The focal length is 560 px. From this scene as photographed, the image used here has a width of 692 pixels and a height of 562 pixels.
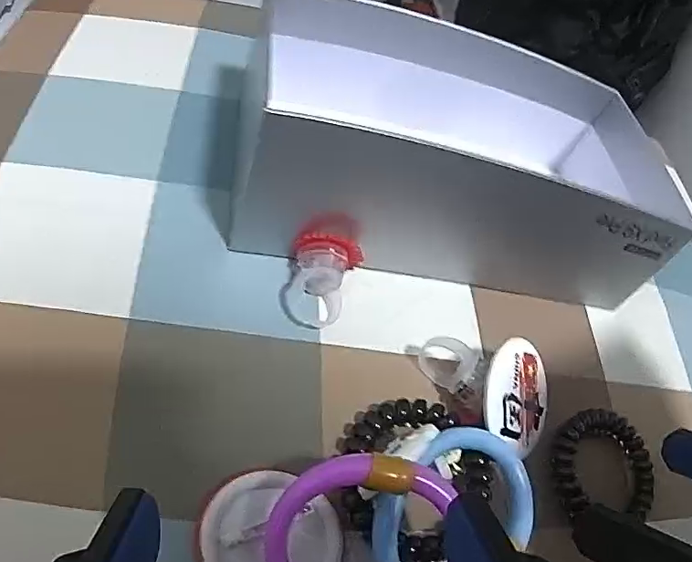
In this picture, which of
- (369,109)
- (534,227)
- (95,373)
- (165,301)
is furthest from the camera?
(369,109)

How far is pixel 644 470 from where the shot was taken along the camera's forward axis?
0.19 meters

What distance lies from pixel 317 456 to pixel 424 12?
118.7 cm

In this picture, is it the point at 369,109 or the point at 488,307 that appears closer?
the point at 488,307

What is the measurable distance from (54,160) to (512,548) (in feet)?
0.66

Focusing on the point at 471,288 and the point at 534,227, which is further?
the point at 471,288

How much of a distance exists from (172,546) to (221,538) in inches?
0.54

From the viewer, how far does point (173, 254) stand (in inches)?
7.39

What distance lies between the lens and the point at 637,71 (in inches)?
18.27

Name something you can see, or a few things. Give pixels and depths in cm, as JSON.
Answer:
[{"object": "checked table", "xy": [6, 308], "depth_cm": 15.5}, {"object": "open box", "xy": [447, 217], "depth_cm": 19.1}]

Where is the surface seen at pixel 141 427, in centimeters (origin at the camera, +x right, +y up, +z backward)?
(-5.8, -4.1, -14.9)

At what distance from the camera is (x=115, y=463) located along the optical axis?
0.14 meters

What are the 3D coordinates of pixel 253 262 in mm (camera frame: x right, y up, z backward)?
(-32, 7, -197)

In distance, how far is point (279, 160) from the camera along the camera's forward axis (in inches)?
6.49

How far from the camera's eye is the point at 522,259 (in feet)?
0.70

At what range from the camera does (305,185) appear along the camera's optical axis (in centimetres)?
17.4

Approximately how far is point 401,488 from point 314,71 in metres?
0.18

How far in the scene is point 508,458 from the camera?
0.532ft
